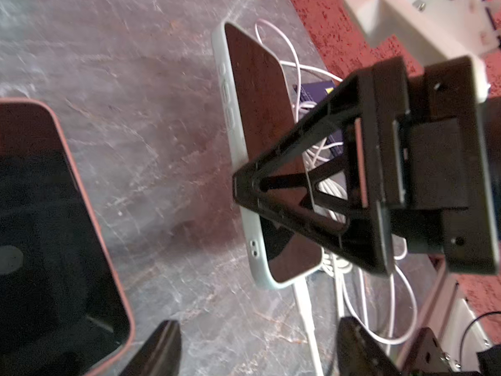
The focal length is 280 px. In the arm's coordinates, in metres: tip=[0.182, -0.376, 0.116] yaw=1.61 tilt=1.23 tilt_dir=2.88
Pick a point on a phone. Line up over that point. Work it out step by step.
Phone: at (16, 303)
Going straight down, the gripper lands at: (139, 359)
Offset right in the image ~ -0.064 m
Offset up in the image ~ 0.017 m
Image right, in the arm's axes = (cos(yaw), sin(yaw)) = (cos(1.61), sin(1.61)) = (-0.039, 0.999)
Image up, in the arm's axes = (-sin(yaw), cos(yaw)) = (-0.999, -0.039)
Move = offset right * image right + offset up * image up = -0.064 * (-0.039, 0.999) + 0.017 * (-0.999, -0.039) = (-0.014, -0.065) m
Target = tip + move = (0.182, -0.376) + (-0.014, -0.065) = (0.168, -0.441) m
Distance to move = sqrt((-0.014)**2 + (-0.065)**2) = 0.066 m
Lined up already (within 0.02 m)? 0.066 >= 0.02, so no
